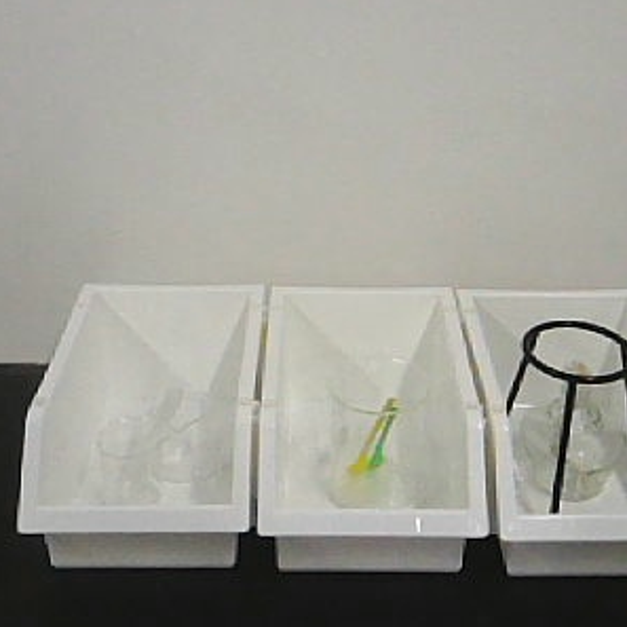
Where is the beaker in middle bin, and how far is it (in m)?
(368, 393), 0.893 m
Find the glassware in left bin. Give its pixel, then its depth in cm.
(134, 461), 82.4 cm
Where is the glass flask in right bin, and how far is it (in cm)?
(590, 469), 81.3 cm
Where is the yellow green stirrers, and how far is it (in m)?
(370, 459), 0.816 m
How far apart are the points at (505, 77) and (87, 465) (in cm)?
46.4
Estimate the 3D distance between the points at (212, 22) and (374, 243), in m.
0.240
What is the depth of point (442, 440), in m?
0.861
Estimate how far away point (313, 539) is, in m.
0.702
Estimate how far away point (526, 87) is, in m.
0.865
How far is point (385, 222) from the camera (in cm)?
92.0
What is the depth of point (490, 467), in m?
0.706
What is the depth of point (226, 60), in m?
0.860
